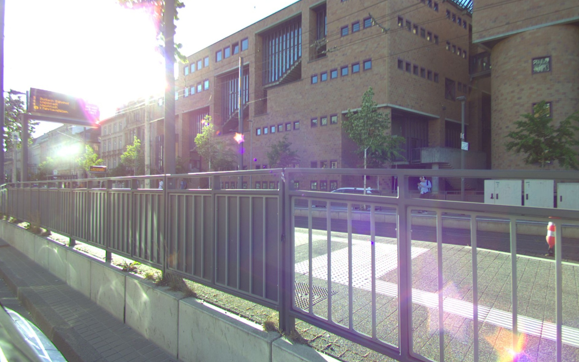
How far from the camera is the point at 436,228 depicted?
33.9ft

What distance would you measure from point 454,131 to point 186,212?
3239cm

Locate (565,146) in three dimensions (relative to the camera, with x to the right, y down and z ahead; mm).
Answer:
(16113, -1931, 18585)

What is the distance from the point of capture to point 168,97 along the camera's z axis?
3.12m

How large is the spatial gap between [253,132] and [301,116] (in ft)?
25.3

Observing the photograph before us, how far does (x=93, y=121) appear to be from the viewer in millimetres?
9120

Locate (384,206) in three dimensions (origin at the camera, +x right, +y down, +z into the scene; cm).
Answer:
(446, 115, 1491)

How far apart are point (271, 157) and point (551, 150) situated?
21.4 m

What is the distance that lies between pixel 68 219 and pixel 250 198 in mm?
15858

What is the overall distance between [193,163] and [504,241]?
51.4 metres

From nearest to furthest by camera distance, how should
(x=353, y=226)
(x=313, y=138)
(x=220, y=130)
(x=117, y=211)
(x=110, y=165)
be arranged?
(x=117, y=211), (x=353, y=226), (x=313, y=138), (x=220, y=130), (x=110, y=165)

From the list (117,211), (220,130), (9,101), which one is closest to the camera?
(117,211)

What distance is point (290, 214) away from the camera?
48.4 feet

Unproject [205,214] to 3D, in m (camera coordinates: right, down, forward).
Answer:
(-4.28, 1.68, 16.04)

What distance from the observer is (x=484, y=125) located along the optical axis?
137 feet

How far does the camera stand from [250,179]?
3499 cm

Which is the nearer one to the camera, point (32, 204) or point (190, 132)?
point (32, 204)

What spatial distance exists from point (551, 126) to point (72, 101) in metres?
23.7

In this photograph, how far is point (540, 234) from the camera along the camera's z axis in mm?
8851

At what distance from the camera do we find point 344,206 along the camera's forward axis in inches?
639

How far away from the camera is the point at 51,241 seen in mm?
4974

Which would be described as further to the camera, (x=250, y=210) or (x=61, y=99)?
(x=250, y=210)

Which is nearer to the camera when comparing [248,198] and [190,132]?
[248,198]
